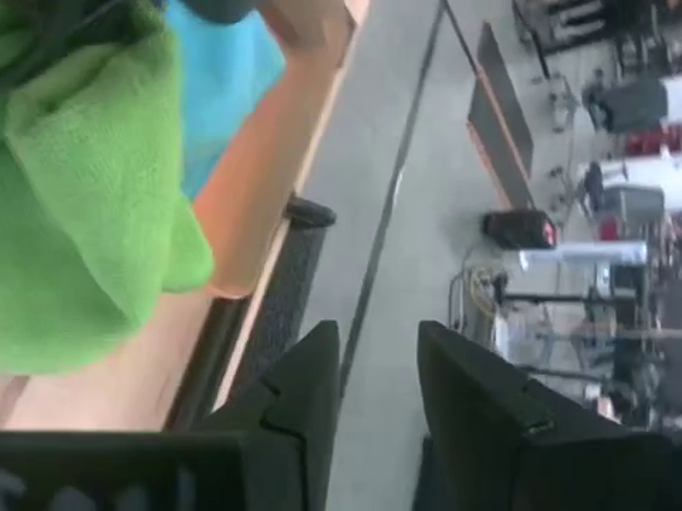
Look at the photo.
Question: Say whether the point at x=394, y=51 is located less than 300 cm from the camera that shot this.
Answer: yep

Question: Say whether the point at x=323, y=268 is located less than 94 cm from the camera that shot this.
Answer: nope

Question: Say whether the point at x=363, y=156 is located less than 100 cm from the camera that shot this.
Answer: nope

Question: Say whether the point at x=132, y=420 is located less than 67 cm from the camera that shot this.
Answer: yep

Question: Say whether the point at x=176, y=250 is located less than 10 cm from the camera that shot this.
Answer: nope

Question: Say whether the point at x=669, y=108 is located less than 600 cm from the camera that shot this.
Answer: yep

